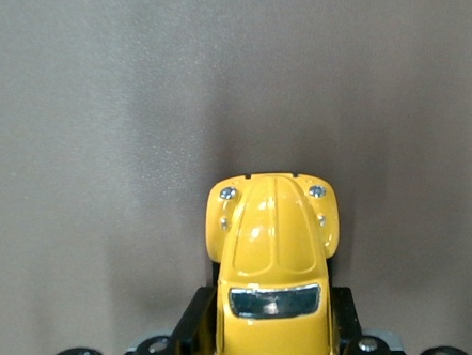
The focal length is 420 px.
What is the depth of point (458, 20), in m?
0.162
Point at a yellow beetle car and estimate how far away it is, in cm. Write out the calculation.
Pixel: (270, 222)
Edges: (218, 288), (329, 288)
Apparent size = 329 - 218 = 111 px
Physical size: about 3.5 cm
Distance from the camera = focal length * physical size / apparent size = 420 * 3.5 / 111 = 13.2 cm
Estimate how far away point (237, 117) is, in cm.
15.6
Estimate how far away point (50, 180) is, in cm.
15.0
